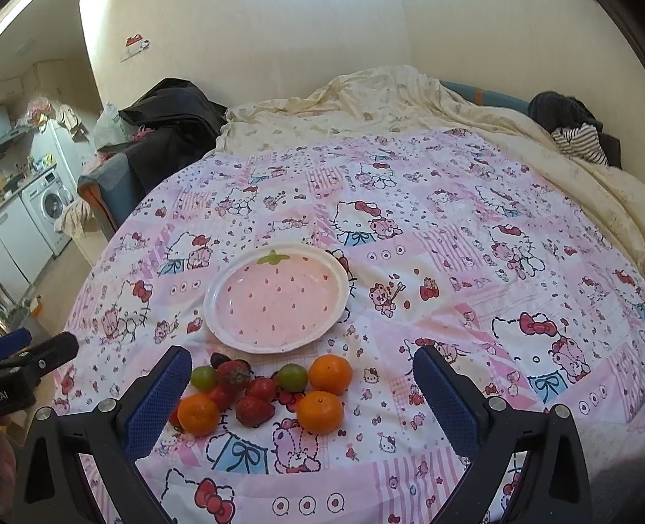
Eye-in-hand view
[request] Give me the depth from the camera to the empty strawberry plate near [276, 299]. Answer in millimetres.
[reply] 377 millimetres
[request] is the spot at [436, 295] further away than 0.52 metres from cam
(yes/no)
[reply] no
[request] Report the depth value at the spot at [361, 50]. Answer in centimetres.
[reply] 128.7 centimetres
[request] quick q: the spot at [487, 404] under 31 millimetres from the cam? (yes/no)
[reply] no
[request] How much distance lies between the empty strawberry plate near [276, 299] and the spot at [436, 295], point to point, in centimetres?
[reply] 21.9 centimetres
